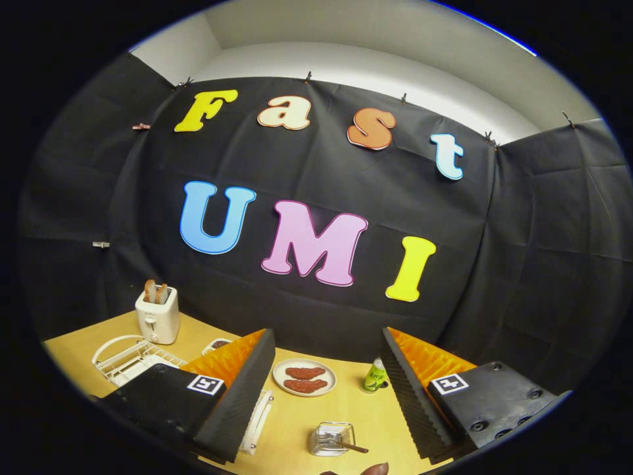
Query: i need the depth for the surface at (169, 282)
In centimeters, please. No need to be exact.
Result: 77 cm
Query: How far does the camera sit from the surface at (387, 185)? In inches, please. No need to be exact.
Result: 30 in
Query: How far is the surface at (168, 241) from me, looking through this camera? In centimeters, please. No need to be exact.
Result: 76 cm
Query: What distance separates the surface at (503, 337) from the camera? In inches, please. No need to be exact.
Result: 20 in
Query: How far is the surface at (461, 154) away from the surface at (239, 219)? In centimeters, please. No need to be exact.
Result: 99 cm
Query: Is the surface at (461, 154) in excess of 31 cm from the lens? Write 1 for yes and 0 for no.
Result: 1
